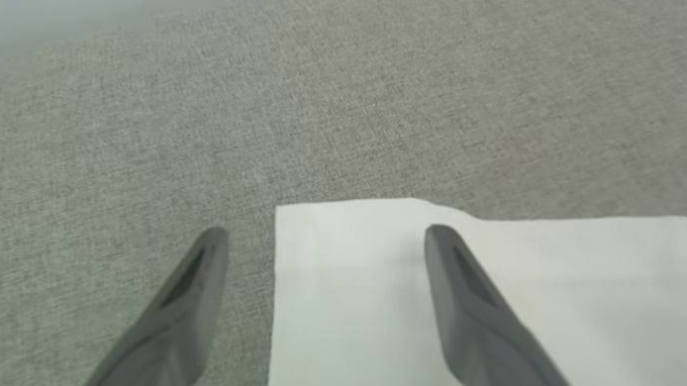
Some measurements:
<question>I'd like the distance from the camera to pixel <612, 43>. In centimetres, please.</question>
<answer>17.2 centimetres</answer>
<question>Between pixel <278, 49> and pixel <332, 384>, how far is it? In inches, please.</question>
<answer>4.3 inches</answer>
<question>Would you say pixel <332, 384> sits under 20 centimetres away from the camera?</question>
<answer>Yep</answer>
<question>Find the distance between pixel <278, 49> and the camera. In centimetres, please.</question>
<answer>16.3 centimetres</answer>
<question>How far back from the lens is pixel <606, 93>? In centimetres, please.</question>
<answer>16.0 centimetres</answer>
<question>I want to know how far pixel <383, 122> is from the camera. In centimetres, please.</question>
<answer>14.9 centimetres</answer>
